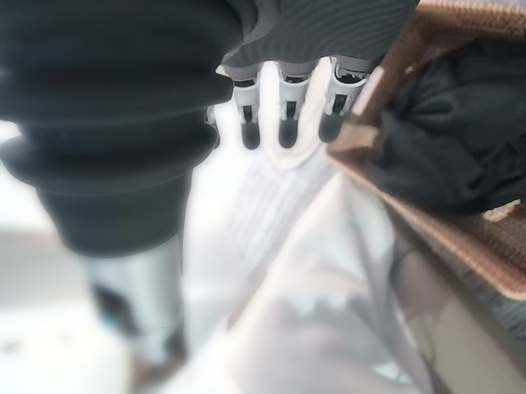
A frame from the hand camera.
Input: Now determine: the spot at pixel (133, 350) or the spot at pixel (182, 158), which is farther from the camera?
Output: the spot at pixel (133, 350)
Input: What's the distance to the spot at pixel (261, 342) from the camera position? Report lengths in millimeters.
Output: approximately 406 millimeters
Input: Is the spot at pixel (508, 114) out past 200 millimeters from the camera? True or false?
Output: true
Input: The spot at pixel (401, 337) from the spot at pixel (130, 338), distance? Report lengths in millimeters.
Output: approximately 415 millimeters
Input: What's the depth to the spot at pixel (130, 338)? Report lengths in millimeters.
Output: approximately 79 millimeters
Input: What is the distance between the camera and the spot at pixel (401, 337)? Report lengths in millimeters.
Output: approximately 376 millimeters
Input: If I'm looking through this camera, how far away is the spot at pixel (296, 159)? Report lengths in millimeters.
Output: approximately 998 millimeters
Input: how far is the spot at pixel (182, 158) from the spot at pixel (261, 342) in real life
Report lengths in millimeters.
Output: approximately 412 millimeters
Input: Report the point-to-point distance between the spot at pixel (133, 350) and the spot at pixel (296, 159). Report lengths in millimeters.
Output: approximately 966 millimeters
